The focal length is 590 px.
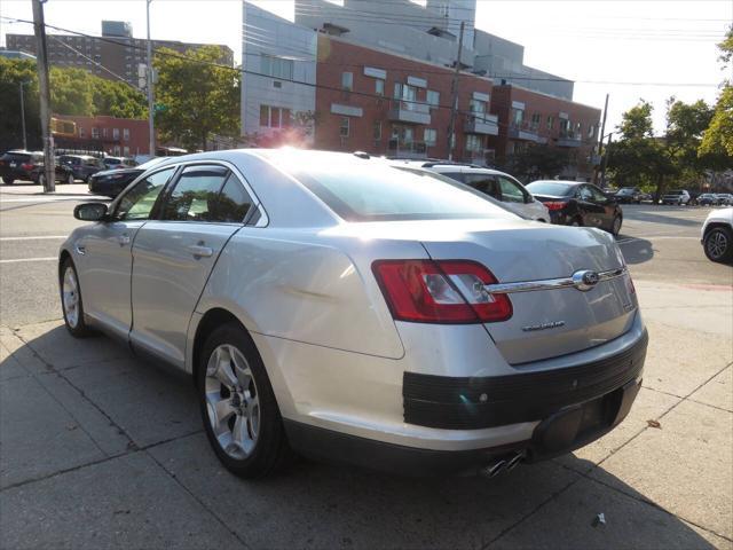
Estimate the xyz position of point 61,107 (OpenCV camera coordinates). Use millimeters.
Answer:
(-41693, -22919, 79938)

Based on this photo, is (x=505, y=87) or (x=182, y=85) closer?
(x=182, y=85)

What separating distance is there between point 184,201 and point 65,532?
6.11ft

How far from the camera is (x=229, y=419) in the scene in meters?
2.94

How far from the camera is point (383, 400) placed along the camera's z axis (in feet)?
7.00

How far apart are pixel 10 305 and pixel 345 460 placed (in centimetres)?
505

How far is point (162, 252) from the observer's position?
3.34 meters

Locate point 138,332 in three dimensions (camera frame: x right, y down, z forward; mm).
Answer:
(-1424, 360, 3646)

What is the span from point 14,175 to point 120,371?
93.0 feet

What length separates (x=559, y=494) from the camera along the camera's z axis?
280 centimetres

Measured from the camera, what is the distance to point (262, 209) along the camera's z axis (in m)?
2.83

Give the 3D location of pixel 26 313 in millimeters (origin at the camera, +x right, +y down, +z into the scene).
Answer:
(-3275, 370, 5645)

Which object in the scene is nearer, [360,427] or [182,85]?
[360,427]

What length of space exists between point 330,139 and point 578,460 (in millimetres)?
42571

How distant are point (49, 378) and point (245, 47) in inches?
1536

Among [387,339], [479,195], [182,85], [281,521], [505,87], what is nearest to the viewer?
[387,339]

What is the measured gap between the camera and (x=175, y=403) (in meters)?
3.69

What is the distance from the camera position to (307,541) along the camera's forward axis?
7.82ft

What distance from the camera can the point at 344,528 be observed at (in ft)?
8.11

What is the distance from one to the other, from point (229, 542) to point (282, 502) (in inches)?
13.2

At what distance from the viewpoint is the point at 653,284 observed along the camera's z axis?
8539 mm

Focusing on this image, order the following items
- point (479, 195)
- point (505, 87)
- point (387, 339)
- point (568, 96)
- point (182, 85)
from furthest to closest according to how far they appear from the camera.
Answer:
point (568, 96), point (505, 87), point (182, 85), point (479, 195), point (387, 339)

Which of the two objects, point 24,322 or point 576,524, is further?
point 24,322
